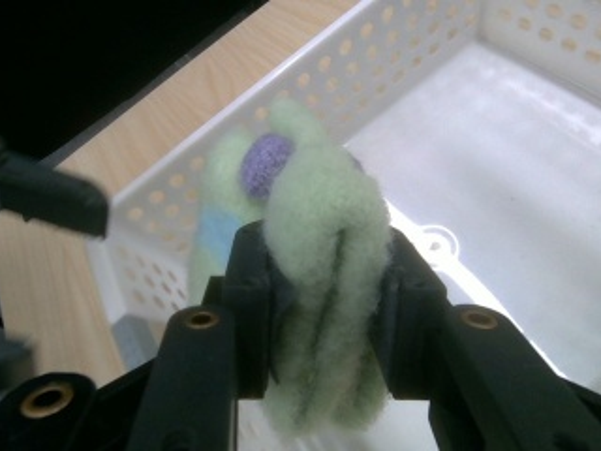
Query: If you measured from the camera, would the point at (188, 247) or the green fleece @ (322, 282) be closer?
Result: the green fleece @ (322, 282)
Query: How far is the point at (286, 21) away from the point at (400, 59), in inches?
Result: 5.7 inches
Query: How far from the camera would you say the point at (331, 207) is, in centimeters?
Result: 7.4 centimeters
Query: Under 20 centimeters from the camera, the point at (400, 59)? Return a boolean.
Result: false
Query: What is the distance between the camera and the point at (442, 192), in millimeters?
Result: 253 millimeters
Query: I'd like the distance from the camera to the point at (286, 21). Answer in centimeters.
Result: 36.1 centimeters
